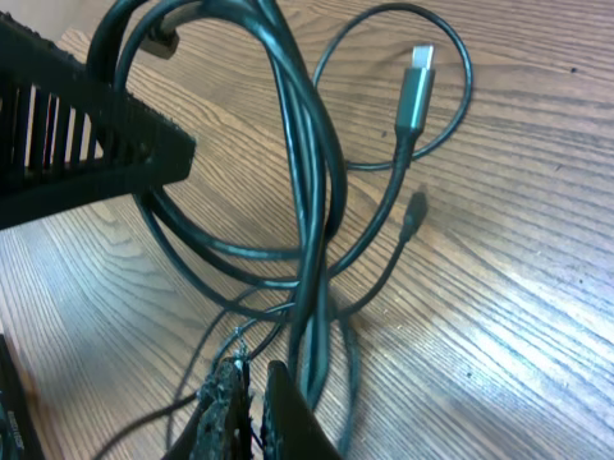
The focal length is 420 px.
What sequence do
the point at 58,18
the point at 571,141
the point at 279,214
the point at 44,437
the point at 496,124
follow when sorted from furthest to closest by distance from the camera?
the point at 58,18, the point at 44,437, the point at 279,214, the point at 496,124, the point at 571,141

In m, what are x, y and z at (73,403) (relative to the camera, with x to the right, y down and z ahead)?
(-0.219, 0.163, 0.368)

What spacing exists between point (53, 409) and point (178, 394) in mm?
163

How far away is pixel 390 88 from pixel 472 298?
170 millimetres

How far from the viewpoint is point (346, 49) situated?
1.186 feet

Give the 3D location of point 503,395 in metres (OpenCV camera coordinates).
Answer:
(0.102, 0.087, 0.229)

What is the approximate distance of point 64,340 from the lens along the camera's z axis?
15.91 inches

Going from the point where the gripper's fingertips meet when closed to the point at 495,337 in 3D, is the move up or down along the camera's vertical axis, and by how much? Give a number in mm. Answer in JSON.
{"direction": "down", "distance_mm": 25}

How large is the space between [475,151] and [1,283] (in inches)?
22.18

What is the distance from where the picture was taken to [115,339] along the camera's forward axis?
37.1 cm

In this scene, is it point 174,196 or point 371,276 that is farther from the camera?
point 174,196

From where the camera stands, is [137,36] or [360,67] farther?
[360,67]

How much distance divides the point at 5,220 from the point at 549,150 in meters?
0.28

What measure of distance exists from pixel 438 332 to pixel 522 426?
5.9 centimetres

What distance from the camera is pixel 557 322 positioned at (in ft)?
0.75

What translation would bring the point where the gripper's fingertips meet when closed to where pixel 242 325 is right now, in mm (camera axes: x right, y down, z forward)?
(-39, 39, 220)

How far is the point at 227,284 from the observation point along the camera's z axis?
0.33 meters

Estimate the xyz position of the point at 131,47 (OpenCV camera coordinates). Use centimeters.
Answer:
(-5.5, -5.7, 12.4)

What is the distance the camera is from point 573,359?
22.2 cm

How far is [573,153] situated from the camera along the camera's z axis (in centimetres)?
25.4

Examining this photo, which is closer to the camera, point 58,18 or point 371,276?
point 371,276

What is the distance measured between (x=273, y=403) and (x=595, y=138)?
260mm

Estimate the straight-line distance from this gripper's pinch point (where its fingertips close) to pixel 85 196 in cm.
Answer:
8.0

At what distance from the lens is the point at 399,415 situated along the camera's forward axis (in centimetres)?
24.7

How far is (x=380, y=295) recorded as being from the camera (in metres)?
0.28

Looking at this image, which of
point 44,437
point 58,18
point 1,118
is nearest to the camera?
point 1,118

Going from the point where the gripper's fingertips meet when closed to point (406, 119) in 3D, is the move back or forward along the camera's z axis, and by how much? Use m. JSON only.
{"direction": "forward", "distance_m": 0.053}
